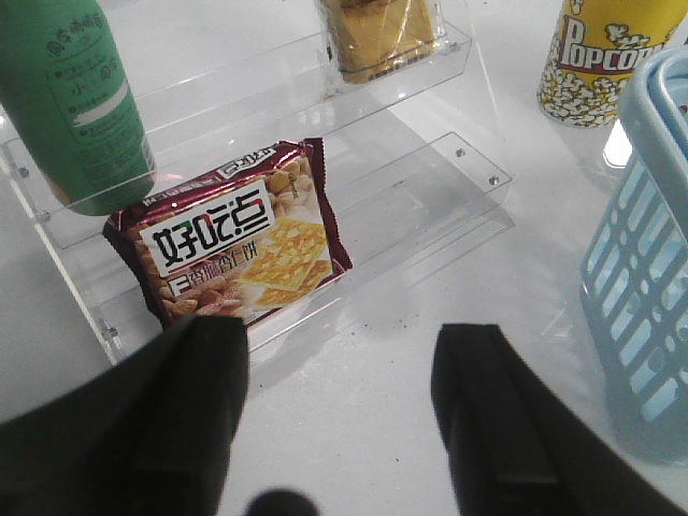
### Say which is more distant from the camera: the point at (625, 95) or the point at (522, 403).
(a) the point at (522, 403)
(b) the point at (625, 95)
b

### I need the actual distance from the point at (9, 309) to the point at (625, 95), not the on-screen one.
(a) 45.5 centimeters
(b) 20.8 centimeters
a

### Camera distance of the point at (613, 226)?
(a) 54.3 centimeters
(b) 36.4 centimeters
b

